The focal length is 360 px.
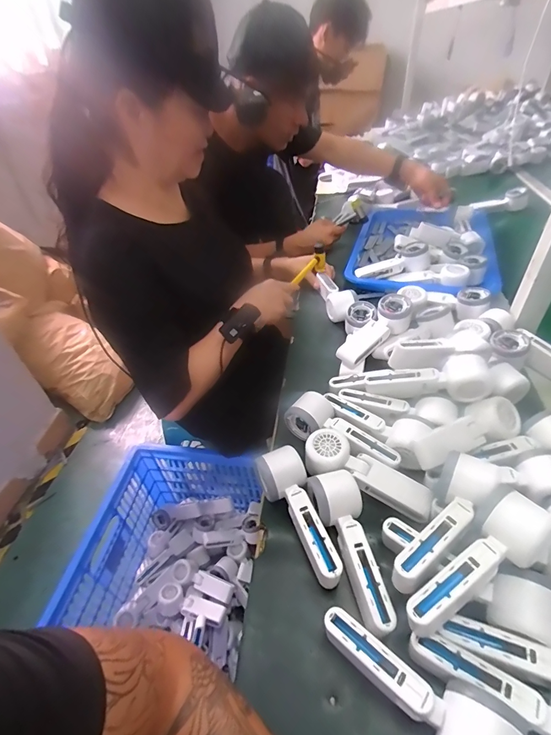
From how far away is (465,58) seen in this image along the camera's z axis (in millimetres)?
1745

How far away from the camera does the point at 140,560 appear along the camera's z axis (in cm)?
97.4

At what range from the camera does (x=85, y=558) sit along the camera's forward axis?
2.468 ft

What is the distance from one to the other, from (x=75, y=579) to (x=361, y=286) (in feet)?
2.84

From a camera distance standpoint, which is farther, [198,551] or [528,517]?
[198,551]

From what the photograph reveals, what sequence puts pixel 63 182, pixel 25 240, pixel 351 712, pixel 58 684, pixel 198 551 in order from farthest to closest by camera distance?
pixel 25 240, pixel 198 551, pixel 63 182, pixel 351 712, pixel 58 684

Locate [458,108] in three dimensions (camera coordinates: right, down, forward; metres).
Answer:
(0.897, -1.270, 1.776)

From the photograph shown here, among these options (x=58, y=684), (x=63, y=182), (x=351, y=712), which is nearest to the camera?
(x=58, y=684)

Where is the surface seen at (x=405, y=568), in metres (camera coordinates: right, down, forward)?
(0.119, 0.185, 0.332)

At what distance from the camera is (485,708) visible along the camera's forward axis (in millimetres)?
288

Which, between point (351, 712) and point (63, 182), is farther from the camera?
point (63, 182)

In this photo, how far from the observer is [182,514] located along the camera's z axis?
1010 mm

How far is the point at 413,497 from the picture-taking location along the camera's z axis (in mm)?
451

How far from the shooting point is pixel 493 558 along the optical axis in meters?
0.33

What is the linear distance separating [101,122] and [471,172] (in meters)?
1.37

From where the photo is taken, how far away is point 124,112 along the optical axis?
49.1cm

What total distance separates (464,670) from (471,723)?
3.3 centimetres

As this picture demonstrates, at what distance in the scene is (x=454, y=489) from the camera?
0.39m

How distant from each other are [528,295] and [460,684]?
1.886 feet

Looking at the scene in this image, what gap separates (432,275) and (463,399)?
38.2 centimetres

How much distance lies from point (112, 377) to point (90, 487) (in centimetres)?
42.5

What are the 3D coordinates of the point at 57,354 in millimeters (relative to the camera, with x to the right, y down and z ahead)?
(-843, -52, 1395)
